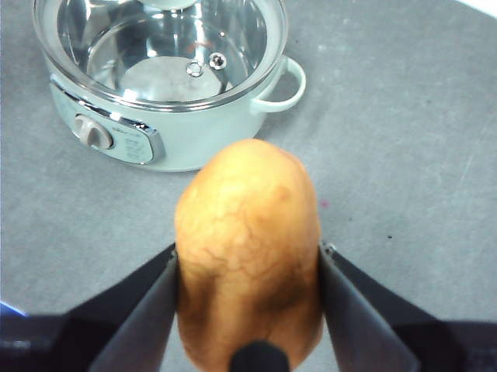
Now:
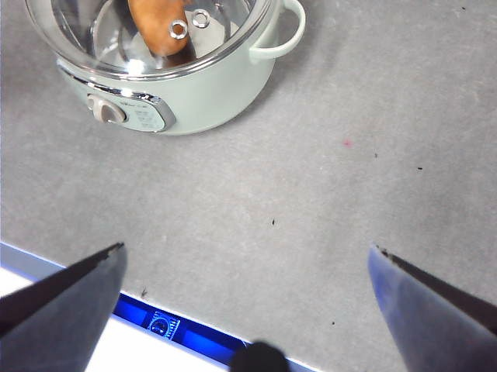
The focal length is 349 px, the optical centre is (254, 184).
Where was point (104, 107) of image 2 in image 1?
[93, 130]
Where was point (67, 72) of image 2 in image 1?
[59, 87]
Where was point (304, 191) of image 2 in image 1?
hidden
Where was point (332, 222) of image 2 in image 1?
hidden
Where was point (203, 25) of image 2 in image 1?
[196, 74]
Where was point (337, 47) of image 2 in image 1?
[320, 115]
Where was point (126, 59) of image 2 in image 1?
[117, 87]
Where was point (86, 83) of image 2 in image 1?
[77, 101]
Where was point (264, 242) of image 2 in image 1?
hidden
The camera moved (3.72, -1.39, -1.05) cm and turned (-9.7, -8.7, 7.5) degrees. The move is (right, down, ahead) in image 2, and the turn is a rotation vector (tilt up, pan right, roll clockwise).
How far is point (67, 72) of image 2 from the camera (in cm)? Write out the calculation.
Match in image 1: (59, 87)
Lens distortion: small
Corrected for the turn = (59, 87) rotated by (9.7, 8.7, -7.5) degrees = (101, 53)
Disparity in x = 101 − 67 = 34 px
Pixels from centre = 101 − 254 = -153 px
Depth = (focal length × move right − pixels from centre × move ahead) ÷ disparity = (349 × 3.72 − (-153) × (-1.05)) ÷ 34 = (1298.28 − 160.65) ÷ 34 = 1137.63 ÷ 34 = 33.5 cm
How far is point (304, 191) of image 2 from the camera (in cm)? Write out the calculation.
Match in image 1: hidden, so can't triangulate
Estimated depth ≈ 41.4 cm
